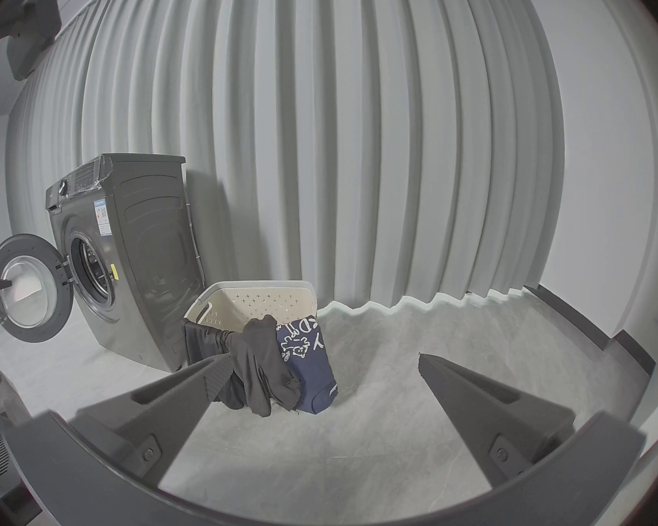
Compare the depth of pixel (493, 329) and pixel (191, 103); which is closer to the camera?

Pixel (191, 103)

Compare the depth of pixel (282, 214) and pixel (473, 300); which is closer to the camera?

Pixel (282, 214)

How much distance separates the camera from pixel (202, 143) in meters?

0.782 meters

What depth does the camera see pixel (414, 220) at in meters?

0.973 meters

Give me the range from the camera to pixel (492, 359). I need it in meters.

0.716 meters

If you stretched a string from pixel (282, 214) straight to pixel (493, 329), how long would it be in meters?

1.266 meters

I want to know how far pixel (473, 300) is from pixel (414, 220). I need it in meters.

0.717 meters

